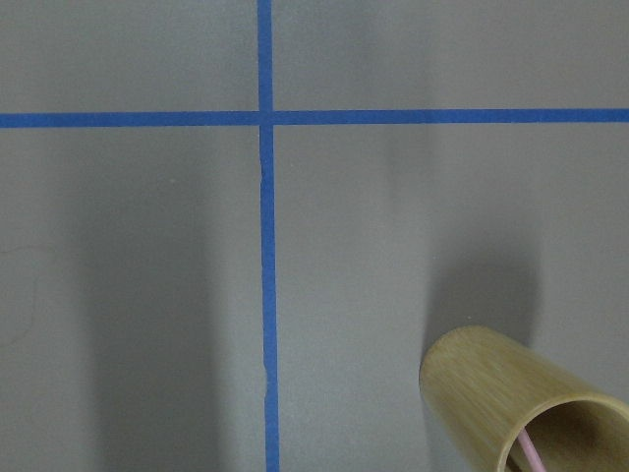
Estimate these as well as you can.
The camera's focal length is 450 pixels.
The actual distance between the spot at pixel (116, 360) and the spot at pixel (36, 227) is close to 11.0 cm.
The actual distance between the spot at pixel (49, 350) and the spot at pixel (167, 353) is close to 8.4 cm.
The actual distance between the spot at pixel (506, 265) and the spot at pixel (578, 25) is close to 18.1 cm.
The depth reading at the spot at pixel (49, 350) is 32.7 cm.
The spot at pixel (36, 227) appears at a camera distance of 32.1 cm.
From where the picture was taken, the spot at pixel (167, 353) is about 33.0 cm away.
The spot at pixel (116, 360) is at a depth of 32.9 cm.
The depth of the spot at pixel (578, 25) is 32.7 cm.
